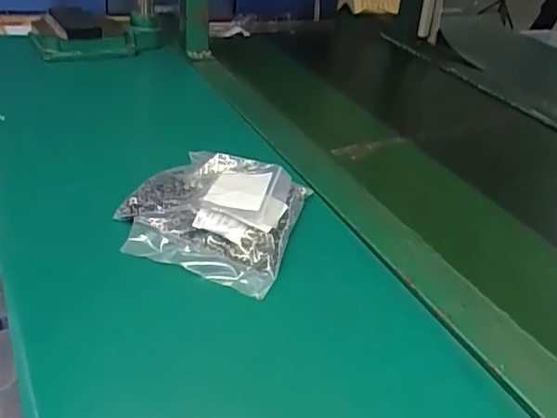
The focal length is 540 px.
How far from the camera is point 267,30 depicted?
46.50 inches

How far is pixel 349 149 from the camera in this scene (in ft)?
2.194

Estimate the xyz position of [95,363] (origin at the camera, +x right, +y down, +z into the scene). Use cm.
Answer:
(-17.1, 14.4, 50.0)

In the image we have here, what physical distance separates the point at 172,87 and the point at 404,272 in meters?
0.470

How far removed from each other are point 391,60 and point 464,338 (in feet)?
2.457

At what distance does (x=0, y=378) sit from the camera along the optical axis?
744 millimetres

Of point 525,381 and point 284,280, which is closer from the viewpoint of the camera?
point 525,381

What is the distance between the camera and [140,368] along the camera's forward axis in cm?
48.8

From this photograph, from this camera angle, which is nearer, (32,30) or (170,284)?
(170,284)

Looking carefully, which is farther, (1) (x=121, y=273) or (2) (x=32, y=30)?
(2) (x=32, y=30)

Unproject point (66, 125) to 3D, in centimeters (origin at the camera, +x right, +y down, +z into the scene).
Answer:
(-35.0, -13.7, 88.8)

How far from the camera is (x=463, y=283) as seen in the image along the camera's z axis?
0.456 m

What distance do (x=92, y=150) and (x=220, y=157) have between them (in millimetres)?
461

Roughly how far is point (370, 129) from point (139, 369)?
57.8cm

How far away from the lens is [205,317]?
1.511ft

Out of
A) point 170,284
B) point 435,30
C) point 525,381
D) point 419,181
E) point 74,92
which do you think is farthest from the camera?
point 435,30

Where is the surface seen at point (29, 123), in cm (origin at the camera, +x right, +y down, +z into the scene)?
(-42.2, -14.5, 90.9)

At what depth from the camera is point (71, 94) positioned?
835 millimetres

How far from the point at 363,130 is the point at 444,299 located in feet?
1.649

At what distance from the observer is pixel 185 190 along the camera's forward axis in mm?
494

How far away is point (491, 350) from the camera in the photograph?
1.325ft

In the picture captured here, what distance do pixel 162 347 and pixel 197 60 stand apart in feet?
1.735

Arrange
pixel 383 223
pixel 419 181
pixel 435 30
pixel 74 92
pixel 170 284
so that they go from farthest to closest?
pixel 435 30, pixel 74 92, pixel 419 181, pixel 383 223, pixel 170 284
